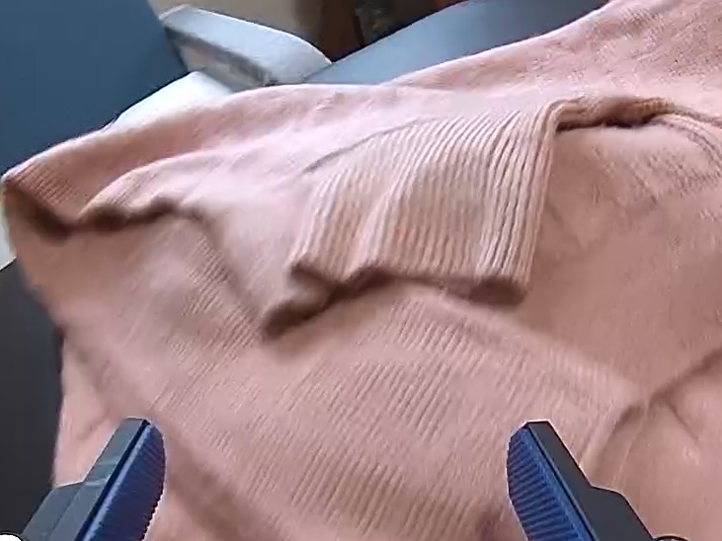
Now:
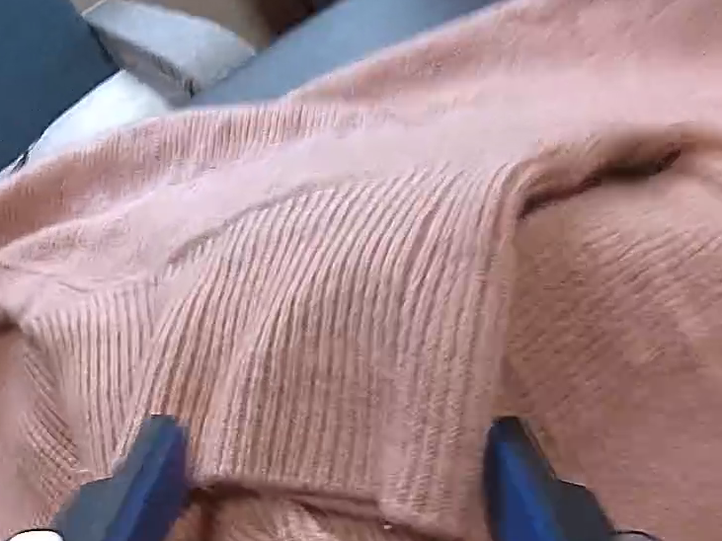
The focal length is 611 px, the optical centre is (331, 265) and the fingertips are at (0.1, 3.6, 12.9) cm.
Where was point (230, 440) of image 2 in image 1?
[377, 242]
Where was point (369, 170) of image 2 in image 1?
[460, 112]
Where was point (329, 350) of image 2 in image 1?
[442, 194]
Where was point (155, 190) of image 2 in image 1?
[281, 134]
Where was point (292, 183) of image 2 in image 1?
[405, 121]
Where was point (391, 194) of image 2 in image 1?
[478, 120]
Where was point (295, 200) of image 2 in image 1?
[410, 128]
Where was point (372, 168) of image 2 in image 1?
[461, 111]
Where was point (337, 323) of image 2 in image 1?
[447, 180]
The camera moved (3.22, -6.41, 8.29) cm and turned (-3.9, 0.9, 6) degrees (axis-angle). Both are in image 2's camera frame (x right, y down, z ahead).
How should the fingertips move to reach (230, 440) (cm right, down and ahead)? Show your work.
In image 1: (377, 242)
Lens distortion: small
Corrected for the turn = (377, 242) rotated by (3.9, -0.9, -6) degrees = (363, 196)
Parallax in y = 196 - 440 = -244 px
Pixels from centre = 196 - 265 = -69 px
Depth = (focal length * move down - pixels from centre * move ahead) / parallax = (611 * (-6.41) - (-69) * 8.29) / (-244) = (-3916.51 - (-572.01)) / (-244) = -3344.5 / (-244) = 13.7 cm
Right of the camera: about -2.3 cm
Down from the camera: about 4.1 cm
From the fingertips = (right, down, depth) - fingertips = (-2.3, 4.1, 13.7) - (0.1, 3.6, 12.9) = (-2.4, 0.5, 0.8) cm
Between the fingers? maybe
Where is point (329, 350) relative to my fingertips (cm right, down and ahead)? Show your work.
In image 1: (442, 194)
Lens distortion: small
Corrected for the turn = (442, 194) rotated by (3.9, -0.9, -6) degrees = (423, 141)
Parallax in y = 141 - 350 = -209 px
Pixels from centre = 141 - 265 = -124 px
Depth = (focal length * move down - pixels from centre * move ahead) / parallax = (611 * (-6.41) - (-124) * 8.29) / (-209) = (-3916.51 - (-1027.96)) / (-209) = -2888.55 / (-209) = 13.8 cm
Right of the camera = (x - centre x) * depth / focal length = (329 - 331) * 13.8 / 611 = 0.0 cm
Down from the camera = (y - centre y) * depth / focal length = (350 - 265) * 13.8 / 611 = 1.9 cm
From the fingertips = (right, down, depth) - fingertips = (0.0, 1.9, 13.8) - (0.1, 3.6, 12.9) = (-0.1, -1.7, 0.9) cm
Between the fingers? maybe
